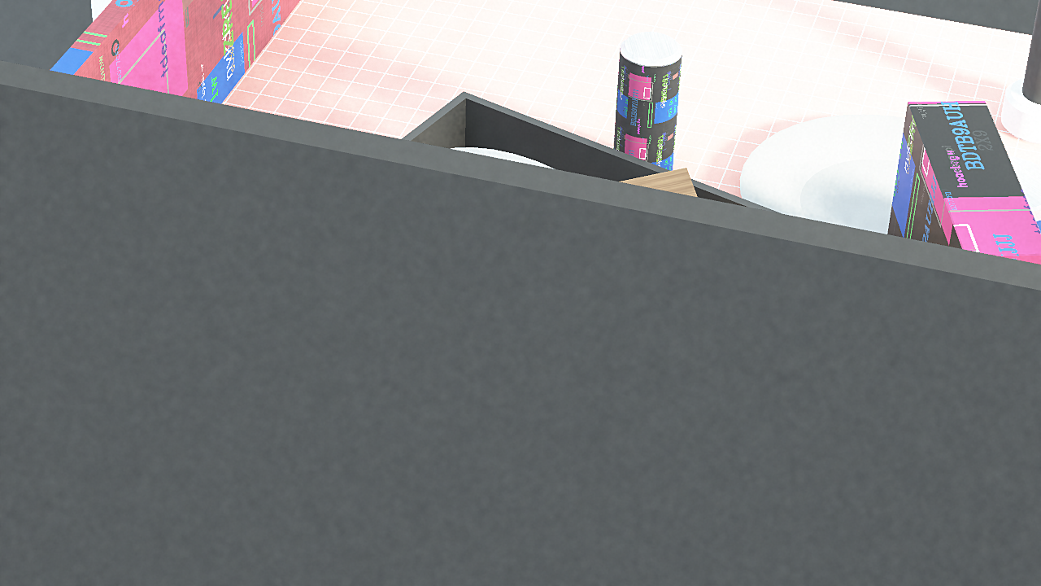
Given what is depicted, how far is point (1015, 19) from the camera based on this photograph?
12.982ft

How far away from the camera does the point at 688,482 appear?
118.6cm

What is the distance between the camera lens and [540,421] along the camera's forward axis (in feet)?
3.909

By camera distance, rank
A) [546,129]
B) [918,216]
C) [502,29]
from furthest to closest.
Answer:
[502,29] → [546,129] → [918,216]

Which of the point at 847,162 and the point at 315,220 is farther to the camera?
the point at 847,162

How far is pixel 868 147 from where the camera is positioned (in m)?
2.095

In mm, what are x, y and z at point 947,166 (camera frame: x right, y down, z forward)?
(287, -85, 1575)

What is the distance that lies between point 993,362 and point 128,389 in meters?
0.468

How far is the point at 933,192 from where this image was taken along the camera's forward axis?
1.573m

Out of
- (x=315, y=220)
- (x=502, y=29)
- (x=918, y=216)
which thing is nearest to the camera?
(x=315, y=220)

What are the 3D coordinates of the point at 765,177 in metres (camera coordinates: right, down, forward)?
(0.214, -0.100, 2.043)

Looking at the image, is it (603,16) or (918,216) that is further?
(603,16)

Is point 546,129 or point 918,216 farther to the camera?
point 546,129

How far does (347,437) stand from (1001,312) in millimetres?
360

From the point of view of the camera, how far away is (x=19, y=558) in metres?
1.375

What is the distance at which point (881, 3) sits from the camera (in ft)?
13.074

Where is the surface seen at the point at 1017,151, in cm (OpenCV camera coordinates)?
(44.8, -12.7, 211.1)

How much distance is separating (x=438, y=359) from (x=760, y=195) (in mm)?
876

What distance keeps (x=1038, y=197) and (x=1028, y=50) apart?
1.612 ft

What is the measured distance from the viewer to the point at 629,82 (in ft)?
6.497

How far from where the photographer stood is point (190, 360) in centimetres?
124.0

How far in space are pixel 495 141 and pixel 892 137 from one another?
0.364 metres

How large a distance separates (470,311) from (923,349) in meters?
0.225
